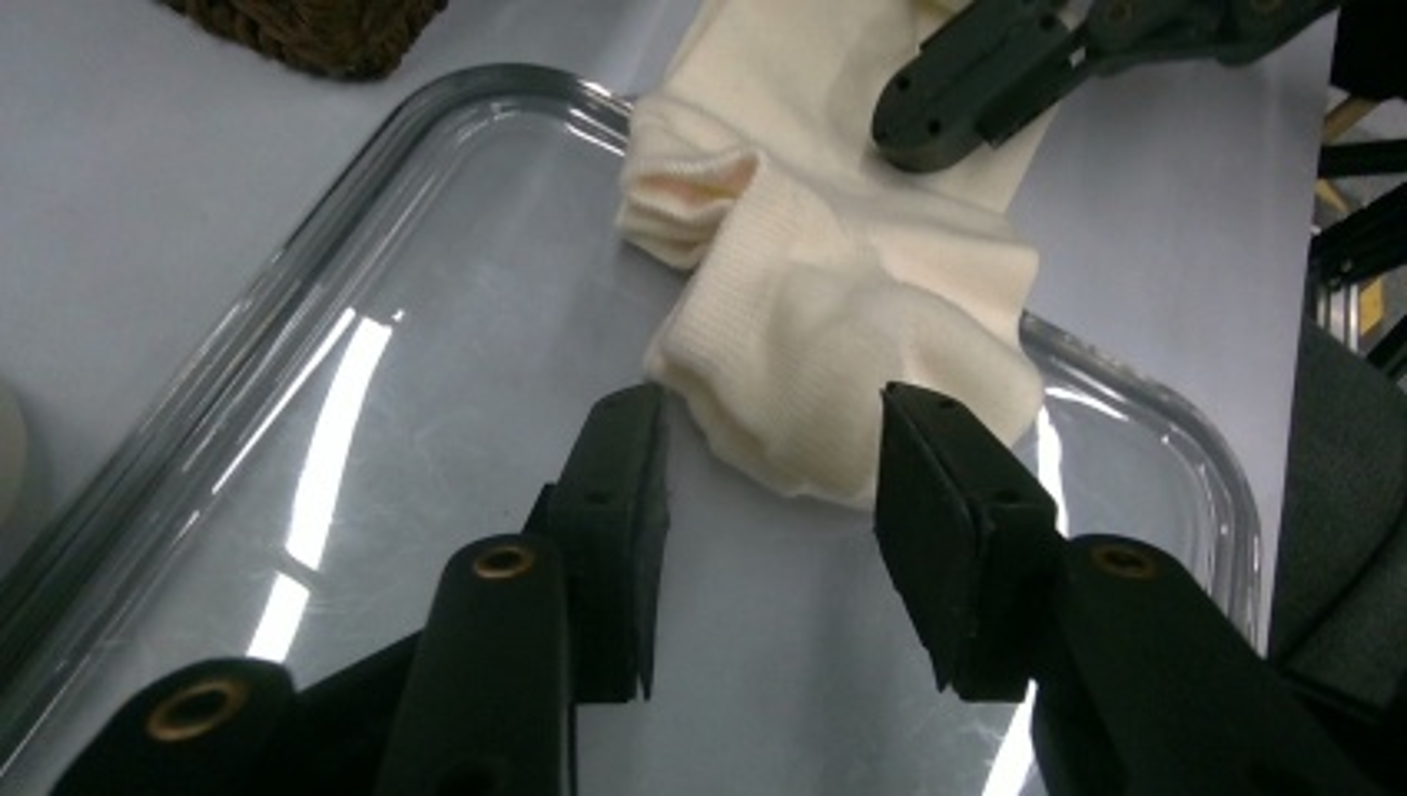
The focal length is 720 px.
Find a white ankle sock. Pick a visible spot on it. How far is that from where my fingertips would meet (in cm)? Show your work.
Where the fingertips would meet: pixel (765, 445), depth ~ 11.4 cm
White ankle sock: pixel (831, 313), depth ~ 10.1 cm
Forward = object depth - fingertip depth = 10.1 - 11.4 = -1.3 cm
Right of the fingertips ~ 0.8 cm
Down from the fingertips ~ -1.9 cm
Distance = sqrt(forward**2 + right**2 + down**2) = sqrt((-1.3)**2 + 0.8**2 + (-1.9)**2) = 2.4 cm
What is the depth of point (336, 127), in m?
0.140
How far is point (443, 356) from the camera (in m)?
0.129
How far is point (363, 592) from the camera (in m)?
0.114
